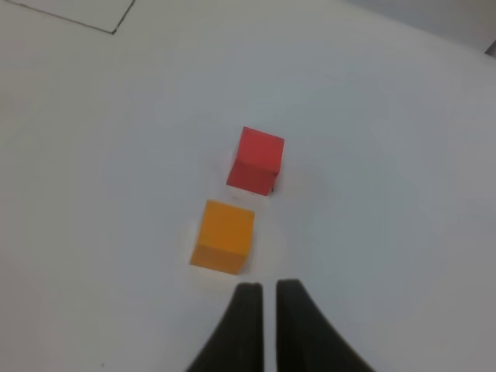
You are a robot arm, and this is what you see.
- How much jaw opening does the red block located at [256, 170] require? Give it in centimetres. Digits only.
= 3.9
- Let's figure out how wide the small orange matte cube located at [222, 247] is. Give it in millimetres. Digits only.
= 40
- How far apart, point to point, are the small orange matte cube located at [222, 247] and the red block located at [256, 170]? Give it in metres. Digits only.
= 0.086
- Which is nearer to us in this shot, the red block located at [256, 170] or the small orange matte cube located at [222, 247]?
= small orange matte cube
